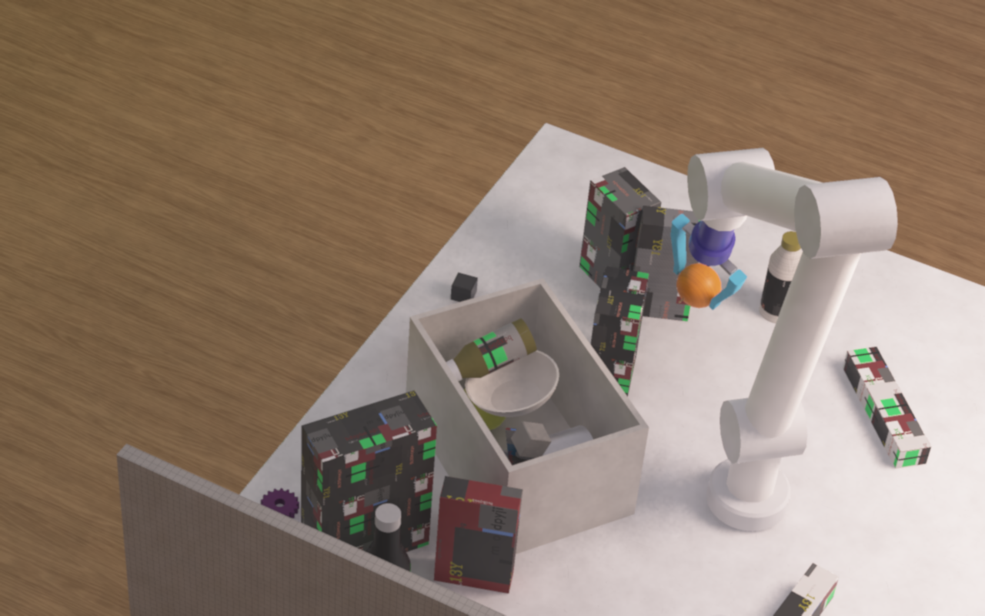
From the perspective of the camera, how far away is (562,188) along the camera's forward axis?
3293mm

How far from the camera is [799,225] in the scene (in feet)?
7.88

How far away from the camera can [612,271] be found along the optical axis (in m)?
2.92

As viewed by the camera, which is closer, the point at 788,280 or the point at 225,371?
the point at 788,280

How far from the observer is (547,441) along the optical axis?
2.72 metres

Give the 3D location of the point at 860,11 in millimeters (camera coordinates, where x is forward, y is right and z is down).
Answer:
(4979, 867, -698)

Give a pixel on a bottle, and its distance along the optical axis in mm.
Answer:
[493,351], 2799 mm

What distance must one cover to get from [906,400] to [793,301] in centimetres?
53.1

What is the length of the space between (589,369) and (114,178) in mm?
1849

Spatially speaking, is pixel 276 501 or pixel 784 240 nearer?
pixel 276 501

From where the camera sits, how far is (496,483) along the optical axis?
2682mm

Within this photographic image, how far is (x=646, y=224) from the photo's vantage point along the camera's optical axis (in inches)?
117.01

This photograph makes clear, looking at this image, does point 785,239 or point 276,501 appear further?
point 785,239

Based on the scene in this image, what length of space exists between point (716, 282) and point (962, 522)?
46.6 cm

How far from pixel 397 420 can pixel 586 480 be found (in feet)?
0.91

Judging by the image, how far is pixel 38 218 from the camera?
14.018ft

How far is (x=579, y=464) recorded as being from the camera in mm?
2688

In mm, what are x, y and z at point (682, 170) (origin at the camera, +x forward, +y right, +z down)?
(4513, 406, -293)
